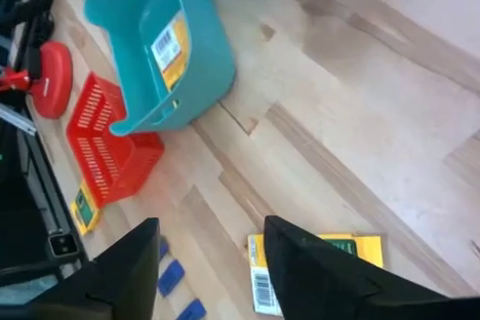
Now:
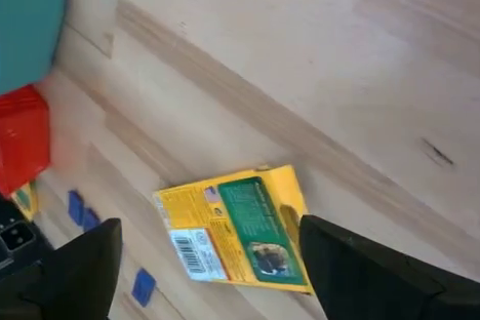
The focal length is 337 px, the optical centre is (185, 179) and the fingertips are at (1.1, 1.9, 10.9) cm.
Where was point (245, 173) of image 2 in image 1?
[342, 236]
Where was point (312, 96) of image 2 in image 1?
[403, 200]
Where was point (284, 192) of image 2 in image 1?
[369, 253]
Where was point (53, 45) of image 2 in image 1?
[200, 112]
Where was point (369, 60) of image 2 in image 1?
[447, 190]
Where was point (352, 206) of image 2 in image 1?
[414, 272]
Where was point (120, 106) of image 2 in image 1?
[242, 168]
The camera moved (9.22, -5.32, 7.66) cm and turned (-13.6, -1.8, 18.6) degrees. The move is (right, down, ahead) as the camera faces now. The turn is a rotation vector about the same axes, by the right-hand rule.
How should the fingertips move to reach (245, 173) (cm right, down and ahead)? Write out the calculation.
In image 1: (342, 236)
Lens distortion: small
Without the rotation = (342, 236) rotated by (13.6, 1.8, -18.6) degrees = (353, 101)
Disparity in x = 353 - 245 = 108 px
Pixels from centre = 353 - 185 = 168 px
Depth = (focal length * move right - pixels from centre * move ahead) / disparity = (337 * 9.22 - 168 * 7.66) / 108 = (3107.14 - 1286.88) / 108 = 1820.26 / 108 = 16.9 cm
Right of the camera = (x - centre x) * depth / focal length = (245 - 185) * 16.9 / 337 = 3.0 cm
Down from the camera = (y - centre y) * depth / focal length = (173 - 179) * 16.9 / 337 = -0.3 cm
From the fingertips = (right, down, depth) - fingertips = (3.0, -0.3, 16.9) - (1.1, 1.9, 10.9) = (1.9, -2.2, 6.0) cm
Would closing now pinch that exact spot? no
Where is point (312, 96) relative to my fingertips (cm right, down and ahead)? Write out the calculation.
In image 1: (403, 200)
Lens distortion: small
Without the rotation = (403, 200) rotated by (13.6, 1.8, -18.6) degrees = (409, 43)
Disparity in x = 409 - 312 = 97 px
Pixels from centre = 409 - 185 = 224 px
Depth = (focal length * move right - pixels from centre * move ahead) / disparity = (337 * 9.22 - 224 * 7.66) / 97 = (3107.14 - 1715.84) / 97 = 1391.3 / 97 = 14.3 cm
Right of the camera = (x - centre x) * depth / focal length = (312 - 185) * 14.3 / 337 = 5.4 cm
Down from the camera = (y - centre y) * depth / focal length = (96 - 179) * 14.3 / 337 = -3.5 cm
From the fingertips = (right, down, depth) - fingertips = (5.4, -3.5, 14.3) - (1.1, 1.9, 10.9) = (4.3, -5.4, 3.4) cm
Would closing now pinch that exact spot? no
